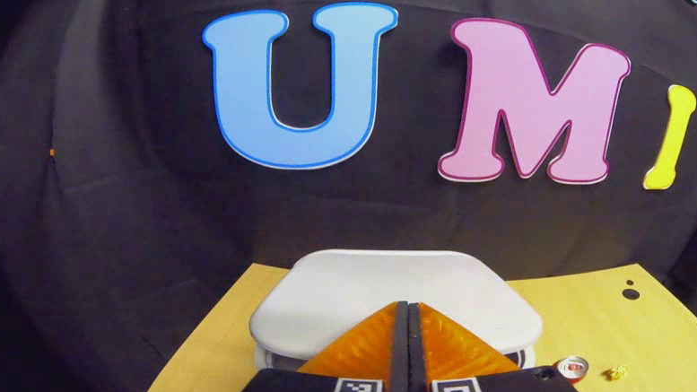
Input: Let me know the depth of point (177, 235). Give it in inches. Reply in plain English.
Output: 25.8 inches, roughly.
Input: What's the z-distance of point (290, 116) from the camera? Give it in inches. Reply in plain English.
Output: Point (290, 116) sits about 17.6 inches away.
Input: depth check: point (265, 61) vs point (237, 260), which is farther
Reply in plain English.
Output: Point (237, 260).
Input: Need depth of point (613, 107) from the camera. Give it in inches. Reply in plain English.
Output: Looks like 12.8 inches.
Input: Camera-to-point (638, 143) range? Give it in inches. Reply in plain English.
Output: It's about 13.5 inches away.
